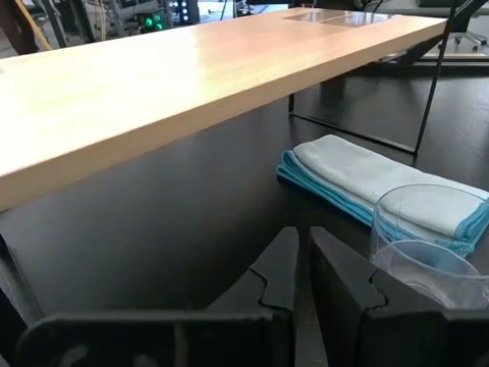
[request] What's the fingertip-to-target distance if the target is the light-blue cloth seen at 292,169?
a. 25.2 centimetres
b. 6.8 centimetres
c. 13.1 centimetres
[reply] a.
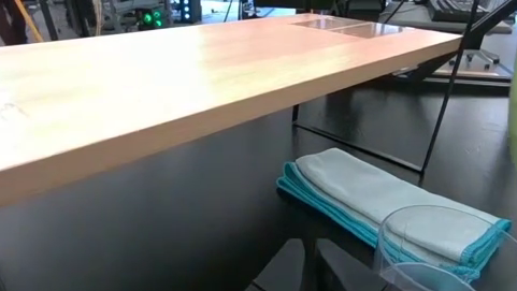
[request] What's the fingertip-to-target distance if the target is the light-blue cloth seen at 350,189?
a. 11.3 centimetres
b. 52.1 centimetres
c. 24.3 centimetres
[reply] c.
